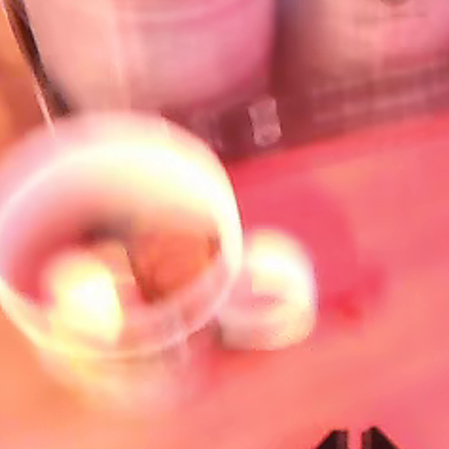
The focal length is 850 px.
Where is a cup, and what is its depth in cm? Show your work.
Location: (91, 169)
Edges: (3, 308), (235, 206)
Size in pixels = √((235 − 3)² + (308 − 206)²) = 253 px
Actual size ≈ 8.1 cm
Distance = focal length × actual size ÷ size in pixels = 850 × 8.1 ÷ 253 = 27.2 cm
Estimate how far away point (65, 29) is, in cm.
30.3
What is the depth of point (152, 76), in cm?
31.7
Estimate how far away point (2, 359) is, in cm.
33.7
